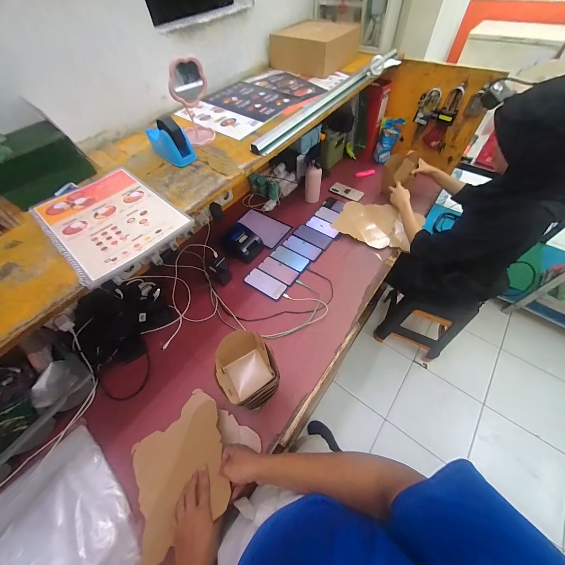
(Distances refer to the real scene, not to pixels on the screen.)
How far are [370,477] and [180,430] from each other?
1.650ft

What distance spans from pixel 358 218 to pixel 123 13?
98.4cm

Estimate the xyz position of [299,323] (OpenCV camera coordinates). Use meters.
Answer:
(0.059, 0.145, 0.837)

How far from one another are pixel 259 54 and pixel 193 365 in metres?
1.232

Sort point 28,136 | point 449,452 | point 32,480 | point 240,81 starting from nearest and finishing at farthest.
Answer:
point 28,136 < point 32,480 < point 240,81 < point 449,452

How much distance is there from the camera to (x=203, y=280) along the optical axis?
92.3 centimetres

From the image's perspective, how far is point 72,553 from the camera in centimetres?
51.9

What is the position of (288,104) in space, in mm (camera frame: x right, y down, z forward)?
(21, -614, 819)

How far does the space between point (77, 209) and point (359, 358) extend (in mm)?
1520

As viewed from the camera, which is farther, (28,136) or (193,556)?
(28,136)

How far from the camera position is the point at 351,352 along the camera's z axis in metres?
1.535

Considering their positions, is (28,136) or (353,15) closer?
(28,136)

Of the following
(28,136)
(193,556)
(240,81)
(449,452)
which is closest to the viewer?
(193,556)

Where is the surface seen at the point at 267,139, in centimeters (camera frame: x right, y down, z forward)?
(-4.2, -40.0, 66.6)

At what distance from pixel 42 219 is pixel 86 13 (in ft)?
1.726

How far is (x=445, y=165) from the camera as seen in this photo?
1207 millimetres

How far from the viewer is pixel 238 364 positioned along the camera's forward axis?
566mm

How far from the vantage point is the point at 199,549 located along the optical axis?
45.4 cm

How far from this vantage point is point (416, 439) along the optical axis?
51.44 inches

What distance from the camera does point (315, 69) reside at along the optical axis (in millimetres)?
955

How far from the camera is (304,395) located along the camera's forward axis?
0.694 meters

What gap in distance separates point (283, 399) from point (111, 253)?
566 mm
